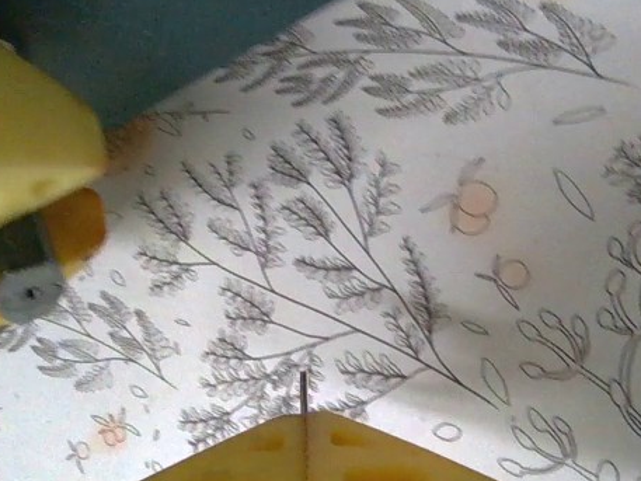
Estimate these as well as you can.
Depth to the spot at pixel [247, 344], please.
[A] 3.0 inches
[B] 6.2 inches
-> [B]
Let me check the distance from the spot at pixel [285, 282] to the spot at pixel [295, 251].
-> 0.4 inches.
Depth reading at the spot at pixel [285, 282]?
[A] 9.1 inches
[B] 6.1 inches
-> [B]
